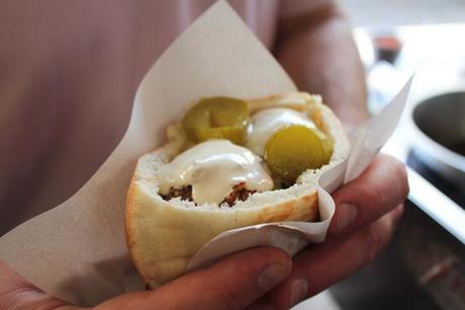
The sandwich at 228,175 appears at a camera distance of 379 millimetres.
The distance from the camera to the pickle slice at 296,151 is 392 millimetres.
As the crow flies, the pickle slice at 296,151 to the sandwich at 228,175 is 37 millimetres.
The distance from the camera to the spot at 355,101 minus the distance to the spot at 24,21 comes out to 117 millimetres.
